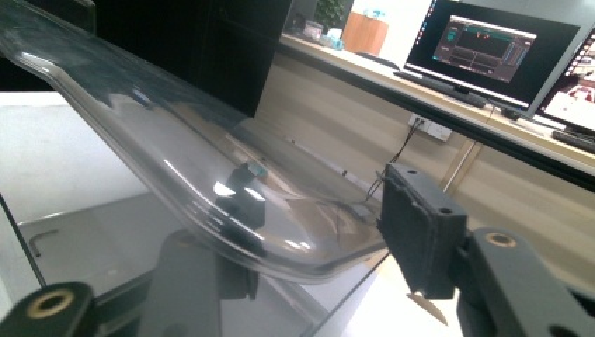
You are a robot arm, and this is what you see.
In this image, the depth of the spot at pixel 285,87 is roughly 163 centimeters.
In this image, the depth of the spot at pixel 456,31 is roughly 144 centimeters.
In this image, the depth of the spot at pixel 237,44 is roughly 131 centimeters.
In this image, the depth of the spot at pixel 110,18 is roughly 116 centimeters.
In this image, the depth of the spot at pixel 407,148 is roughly 133 centimeters.
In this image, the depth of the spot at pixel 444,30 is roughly 147 centimeters.
